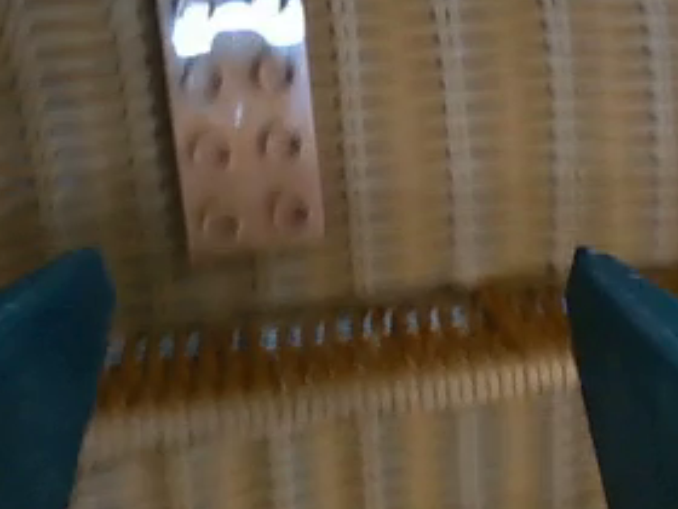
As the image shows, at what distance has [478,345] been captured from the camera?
0.684 feet

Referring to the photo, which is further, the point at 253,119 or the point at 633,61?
the point at 633,61

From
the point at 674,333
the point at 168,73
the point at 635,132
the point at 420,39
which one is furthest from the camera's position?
the point at 635,132

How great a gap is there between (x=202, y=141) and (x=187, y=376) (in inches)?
1.99

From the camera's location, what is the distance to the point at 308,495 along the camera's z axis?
25.0 centimetres

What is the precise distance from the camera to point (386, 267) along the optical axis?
0.236 meters

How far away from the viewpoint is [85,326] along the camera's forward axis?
5.60 inches

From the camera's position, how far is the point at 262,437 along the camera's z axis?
0.243m

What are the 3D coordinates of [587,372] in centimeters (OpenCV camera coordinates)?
(3.6, 1.7, 14.0)

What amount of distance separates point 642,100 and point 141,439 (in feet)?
0.496

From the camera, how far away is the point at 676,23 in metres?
0.240

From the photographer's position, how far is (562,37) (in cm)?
23.2

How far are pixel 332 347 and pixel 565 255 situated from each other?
2.88 inches

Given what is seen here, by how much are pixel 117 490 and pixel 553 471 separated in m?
0.116

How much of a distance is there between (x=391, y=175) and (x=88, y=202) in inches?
2.79

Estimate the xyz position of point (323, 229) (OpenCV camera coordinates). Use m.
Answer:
(-0.004, -0.006, 0.229)

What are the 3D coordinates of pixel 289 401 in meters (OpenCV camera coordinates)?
(-0.009, 0.028, 0.187)

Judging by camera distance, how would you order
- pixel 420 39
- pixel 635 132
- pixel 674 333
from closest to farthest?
1. pixel 674 333
2. pixel 420 39
3. pixel 635 132

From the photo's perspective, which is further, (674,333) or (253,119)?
(253,119)

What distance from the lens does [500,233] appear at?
0.242m

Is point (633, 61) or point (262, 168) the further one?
point (633, 61)

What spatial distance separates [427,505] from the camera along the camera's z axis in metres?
0.259

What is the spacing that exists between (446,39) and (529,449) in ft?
0.374
